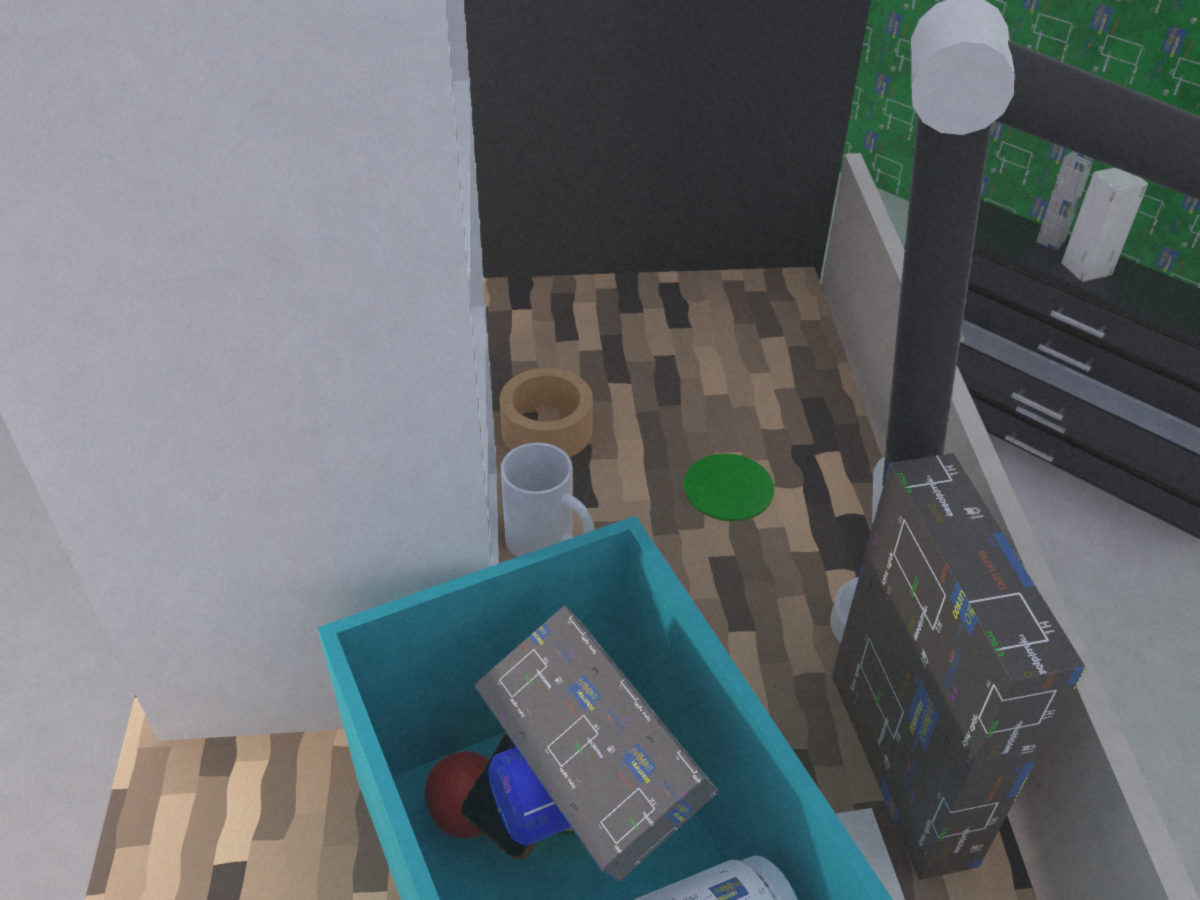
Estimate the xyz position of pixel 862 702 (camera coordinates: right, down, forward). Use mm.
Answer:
(229, 221, 1007)

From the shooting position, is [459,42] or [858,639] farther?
[858,639]

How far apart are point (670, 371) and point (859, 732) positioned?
1.704 feet

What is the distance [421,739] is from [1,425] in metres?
2.008

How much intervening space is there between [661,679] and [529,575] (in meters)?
0.152

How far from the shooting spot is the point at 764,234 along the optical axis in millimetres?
1498

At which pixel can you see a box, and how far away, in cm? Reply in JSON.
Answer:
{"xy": [594, 744], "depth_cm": 79.3}

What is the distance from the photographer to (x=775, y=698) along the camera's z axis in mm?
1060

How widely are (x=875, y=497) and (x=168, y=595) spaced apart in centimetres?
57.9

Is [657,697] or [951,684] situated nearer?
[951,684]

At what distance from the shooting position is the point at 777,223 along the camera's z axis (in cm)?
148.8

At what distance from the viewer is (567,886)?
3.044 feet

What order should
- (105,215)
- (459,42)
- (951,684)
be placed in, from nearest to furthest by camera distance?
(105,215) < (951,684) < (459,42)

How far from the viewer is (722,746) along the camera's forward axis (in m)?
0.866

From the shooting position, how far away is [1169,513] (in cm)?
238.0

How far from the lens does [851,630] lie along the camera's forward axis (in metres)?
1.009

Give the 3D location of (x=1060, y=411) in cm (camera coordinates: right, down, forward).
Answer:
(92.5, -7.7, 231.8)

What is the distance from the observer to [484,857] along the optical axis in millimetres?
944
